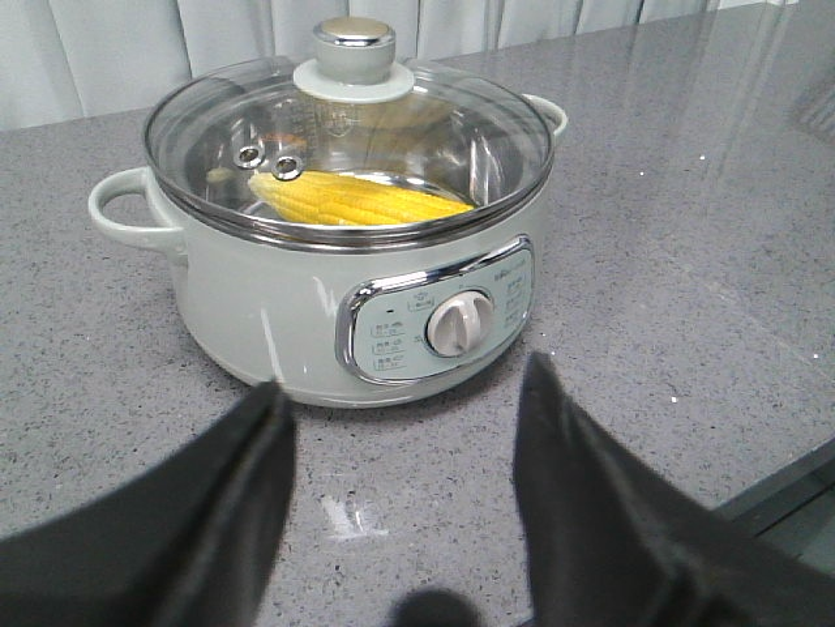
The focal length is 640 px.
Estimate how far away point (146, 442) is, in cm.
37.3
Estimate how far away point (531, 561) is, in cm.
10.7
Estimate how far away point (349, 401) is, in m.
0.36
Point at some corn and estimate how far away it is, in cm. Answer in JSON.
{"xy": [359, 199], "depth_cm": 41.0}
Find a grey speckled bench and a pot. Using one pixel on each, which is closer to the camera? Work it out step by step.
Grey speckled bench: at (705, 196), depth ≈ 60.1 cm
Pot: at (342, 261), depth ≈ 30.0 cm
Depths: 30.0 < 60.1
Closer to the camera: pot
